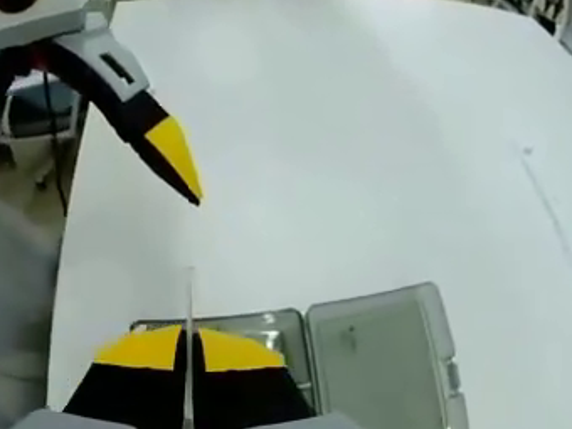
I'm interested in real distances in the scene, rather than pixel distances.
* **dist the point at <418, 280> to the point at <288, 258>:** 0.124 m
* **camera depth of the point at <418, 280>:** 0.312 m
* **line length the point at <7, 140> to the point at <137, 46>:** 0.708 m
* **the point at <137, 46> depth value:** 0.465 m
